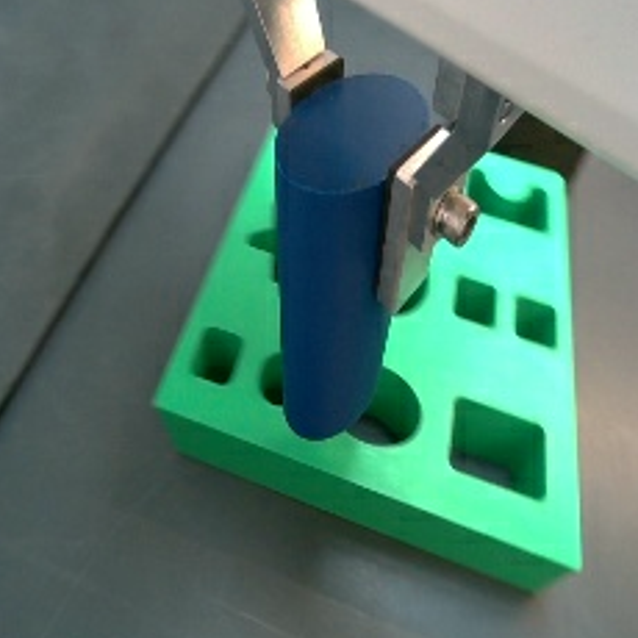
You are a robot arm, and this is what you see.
Question: At what distance from the camera does the surface at 245,331 appear? Report lengths in cm.
Answer: 26.3 cm from the camera.

Question: How much distance lies between the surface at 373,583 and the surface at 309,209, point to point? Report lengths in cm.
Answer: 19.3 cm

Question: farther from camera: the surface at 373,583 than the surface at 309,209?
Answer: Yes.

Question: Please compute the straight-line distance between the surface at 245,331 and the surface at 398,628. Report lengths in cm.
Answer: Estimated: 15.4 cm.

Question: From this vantage point, how far off is the surface at 67,45? Report lengths in cm.
Answer: 32.9 cm from the camera.

Question: How do the surface at 378,514 and the surface at 328,300 compare, which is closer to the camera?
Answer: I'd say the surface at 328,300.

Question: For this image, determine the depth of the surface at 398,628. Report lengths in cm.
Answer: Depth: 23.9 cm.

